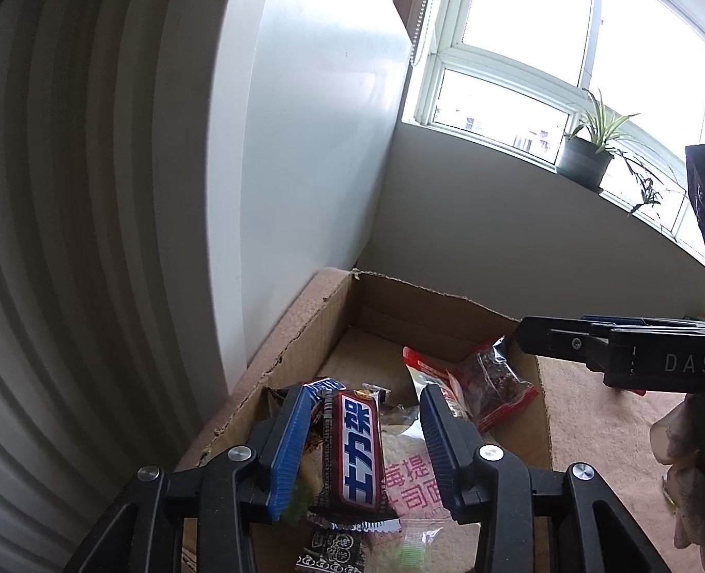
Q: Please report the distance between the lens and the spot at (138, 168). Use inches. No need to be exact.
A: About 5 inches
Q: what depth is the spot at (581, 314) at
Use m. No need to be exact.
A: About 0.74 metres
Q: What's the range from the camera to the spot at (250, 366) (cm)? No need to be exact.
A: About 25 centimetres
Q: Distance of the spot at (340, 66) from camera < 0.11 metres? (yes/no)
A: No
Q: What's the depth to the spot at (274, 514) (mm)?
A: About 62 millimetres
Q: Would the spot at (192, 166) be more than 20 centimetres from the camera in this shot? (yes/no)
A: No
